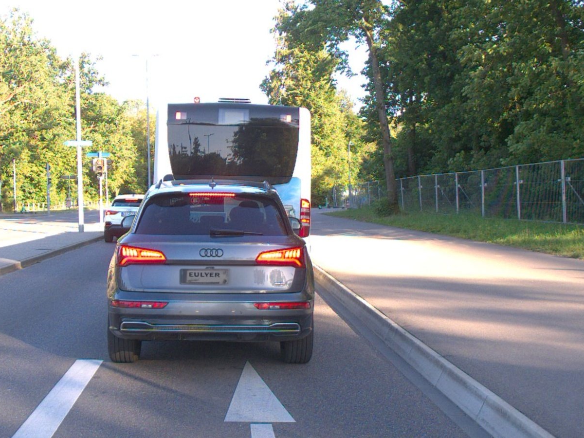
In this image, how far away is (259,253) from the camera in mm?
6600

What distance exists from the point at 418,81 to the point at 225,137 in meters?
30.8

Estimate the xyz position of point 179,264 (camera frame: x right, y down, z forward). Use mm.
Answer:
(-938, 358, 6503)

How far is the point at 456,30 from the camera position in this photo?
3648 cm

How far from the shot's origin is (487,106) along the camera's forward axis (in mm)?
34126

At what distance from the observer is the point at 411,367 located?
7277 millimetres

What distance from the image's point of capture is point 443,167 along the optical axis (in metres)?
41.6

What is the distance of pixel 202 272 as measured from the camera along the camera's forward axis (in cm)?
652

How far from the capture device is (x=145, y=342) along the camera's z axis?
23.8 feet

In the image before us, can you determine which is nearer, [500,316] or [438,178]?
[500,316]

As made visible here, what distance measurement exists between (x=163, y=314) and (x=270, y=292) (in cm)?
90

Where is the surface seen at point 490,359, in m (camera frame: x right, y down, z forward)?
(1.64, 1.12, 6.71)

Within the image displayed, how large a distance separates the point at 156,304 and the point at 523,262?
32.8 feet

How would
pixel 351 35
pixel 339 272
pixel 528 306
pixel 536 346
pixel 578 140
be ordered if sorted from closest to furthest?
pixel 536 346 → pixel 528 306 → pixel 339 272 → pixel 578 140 → pixel 351 35

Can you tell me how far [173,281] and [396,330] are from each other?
295cm

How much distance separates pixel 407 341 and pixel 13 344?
400 centimetres

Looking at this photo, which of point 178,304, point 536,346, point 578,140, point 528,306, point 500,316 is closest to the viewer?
point 178,304

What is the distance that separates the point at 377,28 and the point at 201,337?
3321 centimetres

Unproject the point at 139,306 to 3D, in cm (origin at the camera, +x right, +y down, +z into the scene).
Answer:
(-127, 69, 649)

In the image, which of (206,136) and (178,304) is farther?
(206,136)

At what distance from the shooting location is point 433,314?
9.17 metres

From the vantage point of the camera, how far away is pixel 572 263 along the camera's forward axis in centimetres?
1438

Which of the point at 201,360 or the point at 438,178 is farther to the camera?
the point at 438,178
